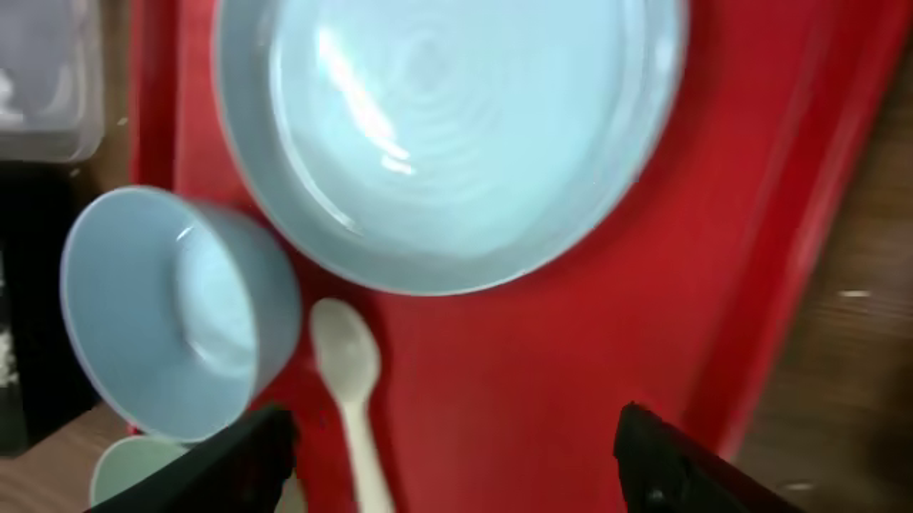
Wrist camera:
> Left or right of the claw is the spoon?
Measured against the claw, the spoon lies left.
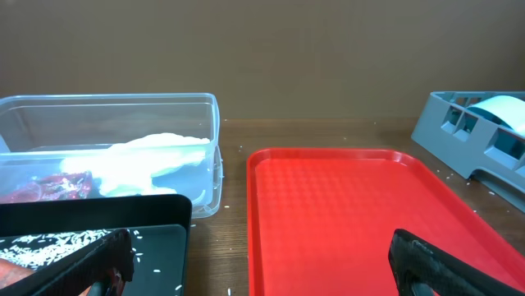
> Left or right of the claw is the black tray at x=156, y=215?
Measured against the claw, the black tray lies left.
